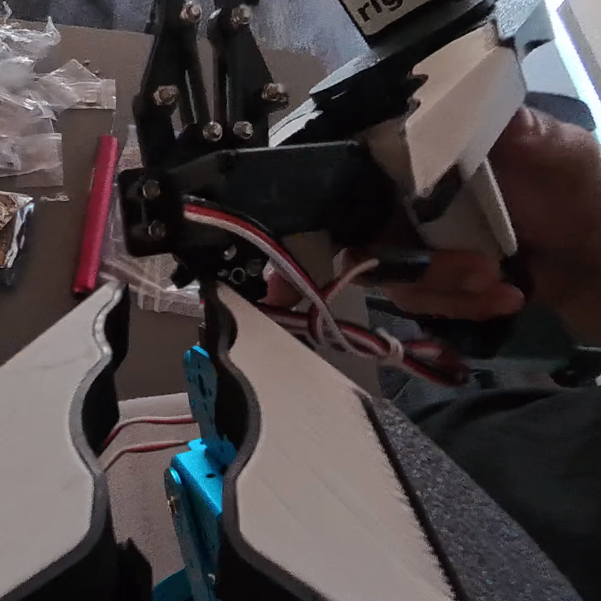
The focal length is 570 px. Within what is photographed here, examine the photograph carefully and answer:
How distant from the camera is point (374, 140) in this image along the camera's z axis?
9.37 inches

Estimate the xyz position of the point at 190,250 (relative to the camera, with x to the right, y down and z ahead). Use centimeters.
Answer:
(-3.1, -1.3, 14.8)

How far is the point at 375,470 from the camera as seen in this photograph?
0.084 metres

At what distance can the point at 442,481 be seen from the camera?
8.5 centimetres

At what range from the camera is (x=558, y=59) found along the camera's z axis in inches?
90.56

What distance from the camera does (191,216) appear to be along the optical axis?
4.91 inches

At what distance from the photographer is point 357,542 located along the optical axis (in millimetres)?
73

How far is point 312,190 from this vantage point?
0.471ft

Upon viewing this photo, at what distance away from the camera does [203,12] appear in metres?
2.132

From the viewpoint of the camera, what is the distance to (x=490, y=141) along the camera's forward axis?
0.154m
